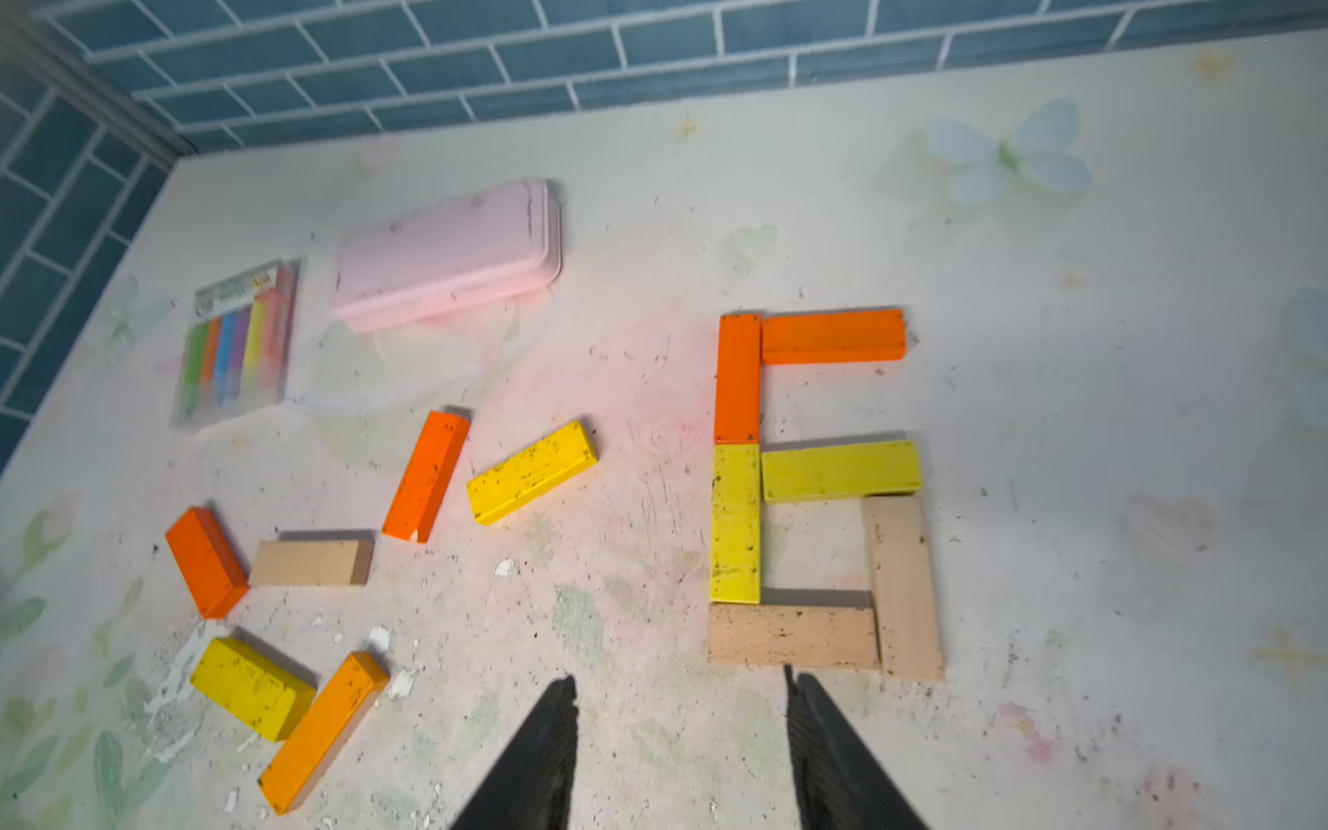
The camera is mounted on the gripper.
Operator: Need to know how long the pink case @ (472, 249) is before moving on. Give it in m. A rough figure will do.
Robot: around 0.20 meters
Operator: How wide do my fingers need to spread to hold the pink case @ (472, 249), in m? A rough figure will do.
Robot: around 0.09 meters
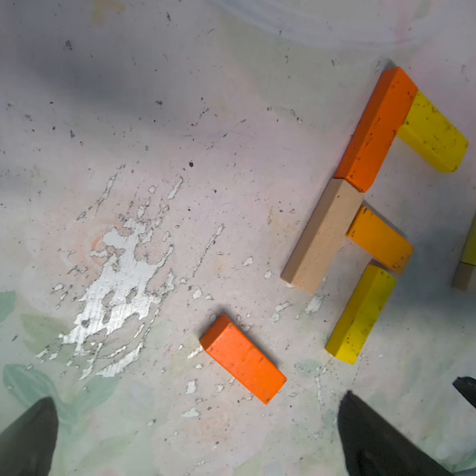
Operator: Need to know how long the yellow block @ (374, 287) is before moving on. Give it in m. A rough figure will do.
Robot: around 0.09 meters
Operator: How wide do my fingers need to spread to hold the yellow block @ (374, 287), in m? A rough figure will do.
Robot: around 0.03 meters
